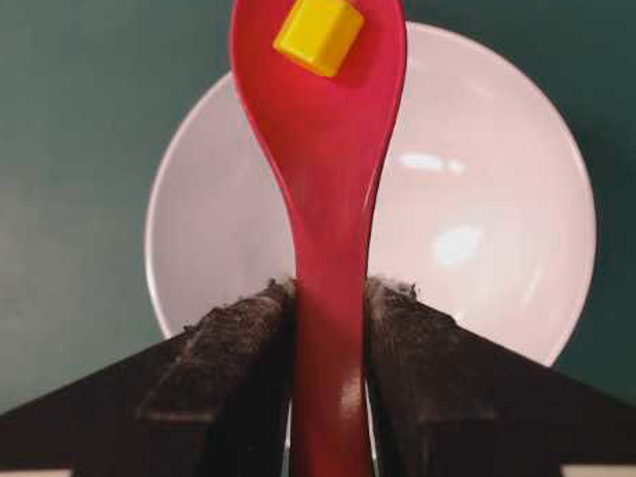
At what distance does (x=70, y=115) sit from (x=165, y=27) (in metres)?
0.059

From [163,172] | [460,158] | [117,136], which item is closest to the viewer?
[163,172]

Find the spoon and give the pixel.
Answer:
(320, 169)

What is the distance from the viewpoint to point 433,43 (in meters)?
0.327

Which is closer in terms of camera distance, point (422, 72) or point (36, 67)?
point (422, 72)

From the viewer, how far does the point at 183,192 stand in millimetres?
332

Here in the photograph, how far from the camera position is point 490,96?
329 millimetres

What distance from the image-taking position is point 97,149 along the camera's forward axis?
40.3 centimetres

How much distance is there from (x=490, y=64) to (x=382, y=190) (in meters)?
0.072

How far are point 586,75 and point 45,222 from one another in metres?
0.239

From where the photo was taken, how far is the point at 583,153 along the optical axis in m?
0.361

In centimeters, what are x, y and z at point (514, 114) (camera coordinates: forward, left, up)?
(32.4, -7.1, 4.5)

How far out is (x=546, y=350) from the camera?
0.290 m

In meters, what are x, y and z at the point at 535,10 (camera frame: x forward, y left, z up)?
(0.380, -0.091, 0.096)

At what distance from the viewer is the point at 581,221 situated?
294mm

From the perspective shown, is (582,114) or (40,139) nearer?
(582,114)

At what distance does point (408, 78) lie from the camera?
0.349 metres

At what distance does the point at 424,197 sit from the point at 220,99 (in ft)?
0.301
